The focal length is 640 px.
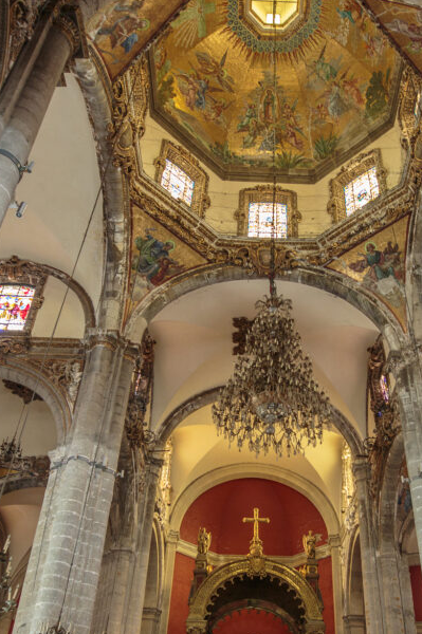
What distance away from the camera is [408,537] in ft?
57.9

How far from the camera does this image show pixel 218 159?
60.9 feet

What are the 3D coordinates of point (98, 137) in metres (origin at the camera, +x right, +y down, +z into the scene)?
(-2.29, -3.66, 13.91)

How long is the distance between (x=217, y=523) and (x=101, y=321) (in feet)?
42.8

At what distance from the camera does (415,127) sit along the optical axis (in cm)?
1410

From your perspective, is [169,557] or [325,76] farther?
[169,557]

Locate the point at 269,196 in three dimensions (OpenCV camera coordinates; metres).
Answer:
(1.63, -3.30, 18.08)

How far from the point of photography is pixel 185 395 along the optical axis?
19.1m

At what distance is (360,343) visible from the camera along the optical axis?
58.1ft

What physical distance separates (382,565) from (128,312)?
30.0 ft

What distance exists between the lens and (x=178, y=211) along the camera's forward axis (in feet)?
51.8

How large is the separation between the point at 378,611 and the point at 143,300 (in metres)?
9.64

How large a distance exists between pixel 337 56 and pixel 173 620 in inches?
705

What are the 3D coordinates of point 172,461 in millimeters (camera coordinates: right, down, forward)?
(-1361, 5215, 22936)

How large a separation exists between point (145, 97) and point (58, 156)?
3.91 m

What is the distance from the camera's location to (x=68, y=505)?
10.9 meters

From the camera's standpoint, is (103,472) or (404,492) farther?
(404,492)

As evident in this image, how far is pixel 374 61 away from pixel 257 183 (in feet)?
14.2

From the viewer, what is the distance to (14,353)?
1457 cm

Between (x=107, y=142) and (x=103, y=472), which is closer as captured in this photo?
(x=103, y=472)

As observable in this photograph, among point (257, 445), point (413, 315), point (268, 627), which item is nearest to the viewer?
point (257, 445)

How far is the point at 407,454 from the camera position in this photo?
12.0 m

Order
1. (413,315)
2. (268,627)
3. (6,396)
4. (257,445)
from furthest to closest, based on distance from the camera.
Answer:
(268,627)
(6,396)
(413,315)
(257,445)
